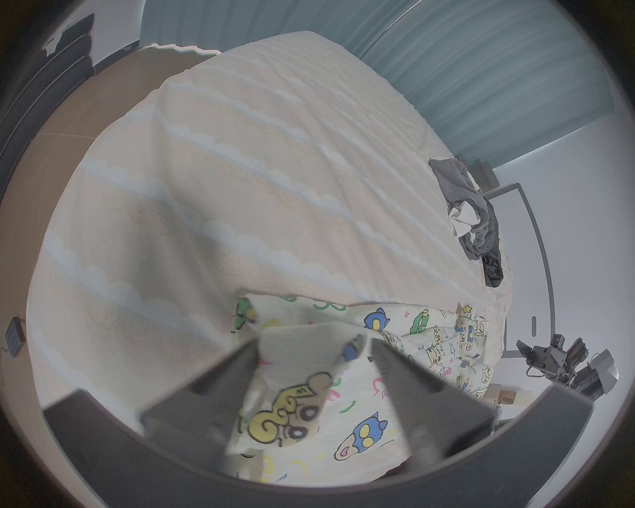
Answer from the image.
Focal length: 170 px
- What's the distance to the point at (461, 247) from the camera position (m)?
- Approximately 0.419 m.
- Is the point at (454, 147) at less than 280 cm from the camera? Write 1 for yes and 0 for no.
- 1
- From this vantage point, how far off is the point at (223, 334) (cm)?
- Approximately 10.2 cm.
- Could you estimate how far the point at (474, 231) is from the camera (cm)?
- Approximately 41.2 cm.
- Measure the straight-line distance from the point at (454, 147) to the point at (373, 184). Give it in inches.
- Approximately 69.3 in.
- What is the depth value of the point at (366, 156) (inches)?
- Approximately 9.8 in.
